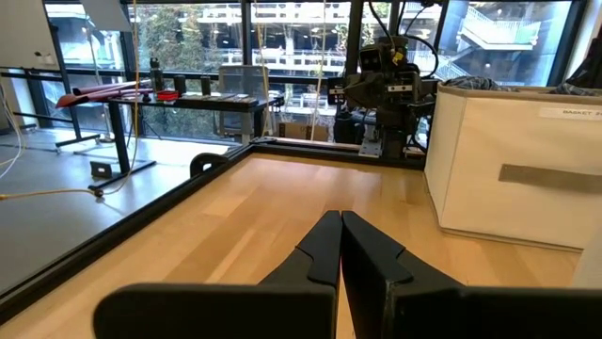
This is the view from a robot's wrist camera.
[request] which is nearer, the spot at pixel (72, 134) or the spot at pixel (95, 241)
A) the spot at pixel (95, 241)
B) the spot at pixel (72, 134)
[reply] A) the spot at pixel (95, 241)
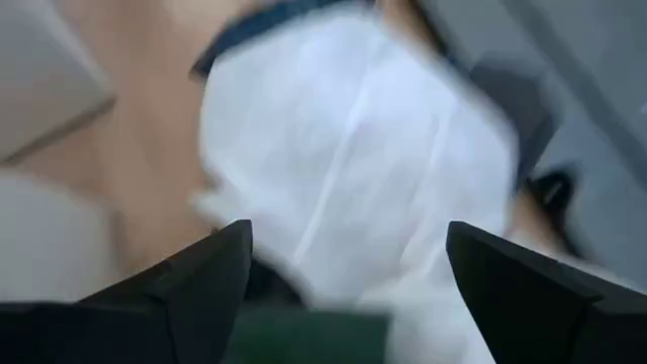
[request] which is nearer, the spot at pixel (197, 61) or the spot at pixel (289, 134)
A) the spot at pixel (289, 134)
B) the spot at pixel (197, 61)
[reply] A) the spot at pixel (289, 134)
